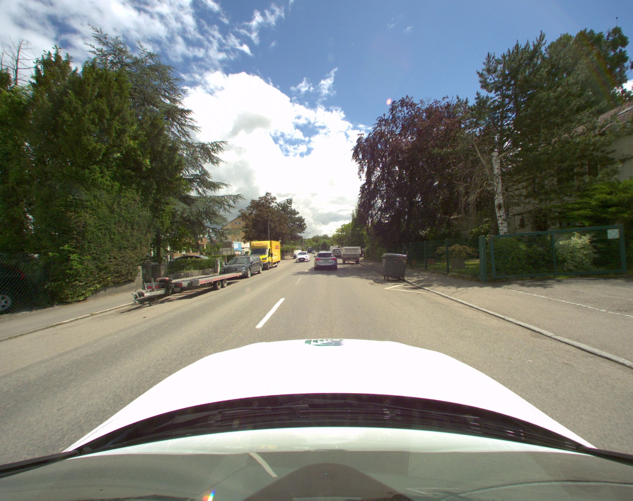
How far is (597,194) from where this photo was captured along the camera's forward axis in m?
9.37

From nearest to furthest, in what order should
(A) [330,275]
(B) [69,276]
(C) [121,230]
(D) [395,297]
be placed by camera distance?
(D) [395,297] < (B) [69,276] < (C) [121,230] < (A) [330,275]

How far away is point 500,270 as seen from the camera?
353 inches

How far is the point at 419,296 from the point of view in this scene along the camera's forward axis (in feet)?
24.7

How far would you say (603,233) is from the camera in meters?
8.56

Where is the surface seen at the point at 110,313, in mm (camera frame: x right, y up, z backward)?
(-6283, -1875, -7056)

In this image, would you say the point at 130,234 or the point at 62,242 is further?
the point at 130,234

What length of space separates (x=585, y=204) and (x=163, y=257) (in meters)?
26.9

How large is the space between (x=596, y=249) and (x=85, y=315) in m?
17.0

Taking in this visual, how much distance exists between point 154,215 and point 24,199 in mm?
4142

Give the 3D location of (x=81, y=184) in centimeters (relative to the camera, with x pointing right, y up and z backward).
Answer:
(-818, 217, -808)

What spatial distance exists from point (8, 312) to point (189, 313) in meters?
6.11

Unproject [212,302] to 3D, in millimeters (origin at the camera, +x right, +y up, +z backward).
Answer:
(-3501, -1692, -7630)

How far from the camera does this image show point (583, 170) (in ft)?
40.1

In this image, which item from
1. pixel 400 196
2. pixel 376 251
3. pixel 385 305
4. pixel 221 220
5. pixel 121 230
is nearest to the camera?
pixel 385 305

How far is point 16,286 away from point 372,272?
15.0 metres

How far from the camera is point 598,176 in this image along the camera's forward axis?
9.70 metres

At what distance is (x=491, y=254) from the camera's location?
8.96 meters

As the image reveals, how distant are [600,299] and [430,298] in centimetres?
365

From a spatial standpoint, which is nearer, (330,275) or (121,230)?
(121,230)

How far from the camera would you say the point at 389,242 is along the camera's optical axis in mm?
19713

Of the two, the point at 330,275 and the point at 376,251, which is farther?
the point at 376,251

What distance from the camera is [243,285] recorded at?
36.6 ft
